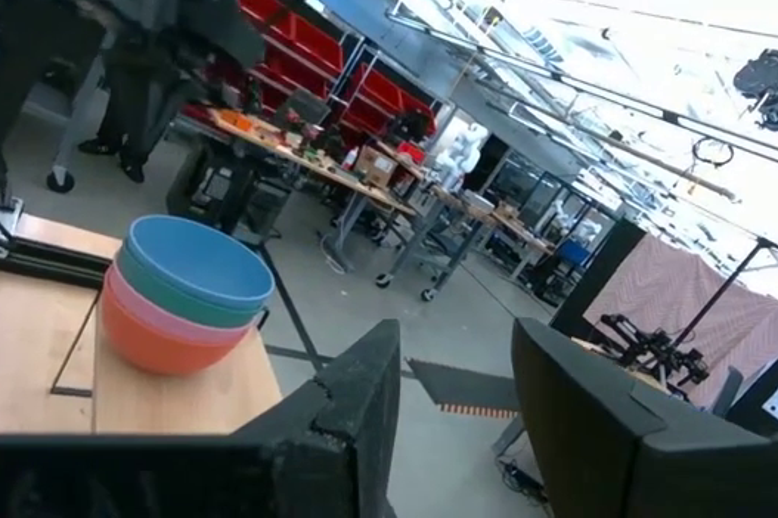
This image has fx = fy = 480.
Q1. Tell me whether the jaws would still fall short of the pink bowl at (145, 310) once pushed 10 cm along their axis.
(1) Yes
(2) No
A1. 1

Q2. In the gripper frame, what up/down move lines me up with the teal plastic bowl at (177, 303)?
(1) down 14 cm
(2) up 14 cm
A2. 1

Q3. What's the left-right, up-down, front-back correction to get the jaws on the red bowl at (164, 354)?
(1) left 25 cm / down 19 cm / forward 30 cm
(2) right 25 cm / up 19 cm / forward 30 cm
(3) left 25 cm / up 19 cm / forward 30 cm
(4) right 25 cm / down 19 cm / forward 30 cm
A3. 1

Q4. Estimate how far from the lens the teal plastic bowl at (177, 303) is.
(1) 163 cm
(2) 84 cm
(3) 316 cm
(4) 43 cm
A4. 4

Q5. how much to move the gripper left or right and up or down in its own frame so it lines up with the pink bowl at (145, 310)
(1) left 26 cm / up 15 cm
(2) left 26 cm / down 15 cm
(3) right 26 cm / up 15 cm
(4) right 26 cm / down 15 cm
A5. 2

